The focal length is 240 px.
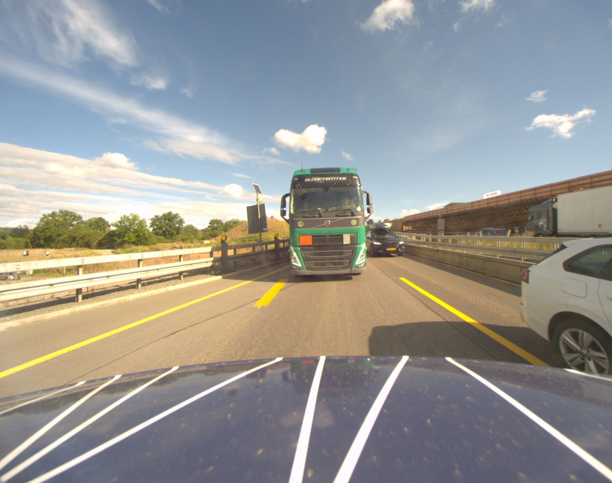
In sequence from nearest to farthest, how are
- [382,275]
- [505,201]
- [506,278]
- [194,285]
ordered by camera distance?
[506,278]
[194,285]
[382,275]
[505,201]

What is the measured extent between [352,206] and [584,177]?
2580 cm

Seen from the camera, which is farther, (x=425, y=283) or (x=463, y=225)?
(x=463, y=225)

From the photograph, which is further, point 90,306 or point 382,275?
point 382,275

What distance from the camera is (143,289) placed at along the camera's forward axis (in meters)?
8.15

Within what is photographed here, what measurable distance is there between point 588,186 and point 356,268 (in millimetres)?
26617

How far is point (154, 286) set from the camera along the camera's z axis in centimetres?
862

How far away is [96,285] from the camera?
21.0 feet

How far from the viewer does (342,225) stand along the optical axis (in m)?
7.84

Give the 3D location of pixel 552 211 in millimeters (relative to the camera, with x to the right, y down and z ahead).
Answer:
(19247, -2362, 17577)

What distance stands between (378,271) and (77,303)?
9.12m

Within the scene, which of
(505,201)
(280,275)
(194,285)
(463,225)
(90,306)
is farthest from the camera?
(463,225)

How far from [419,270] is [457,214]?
129 ft

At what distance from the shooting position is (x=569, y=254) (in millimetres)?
2466

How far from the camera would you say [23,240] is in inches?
274

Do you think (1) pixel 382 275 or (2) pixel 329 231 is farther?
(1) pixel 382 275

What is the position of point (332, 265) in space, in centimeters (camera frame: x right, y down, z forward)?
(85, 72, 752)

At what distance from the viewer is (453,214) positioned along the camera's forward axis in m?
41.9

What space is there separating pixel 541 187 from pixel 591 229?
11919 mm

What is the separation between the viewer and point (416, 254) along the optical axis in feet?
46.6

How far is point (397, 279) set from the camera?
8083mm

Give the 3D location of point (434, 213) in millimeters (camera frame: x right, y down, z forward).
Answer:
(26277, -5754, 47782)

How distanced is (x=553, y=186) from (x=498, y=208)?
9.23 metres
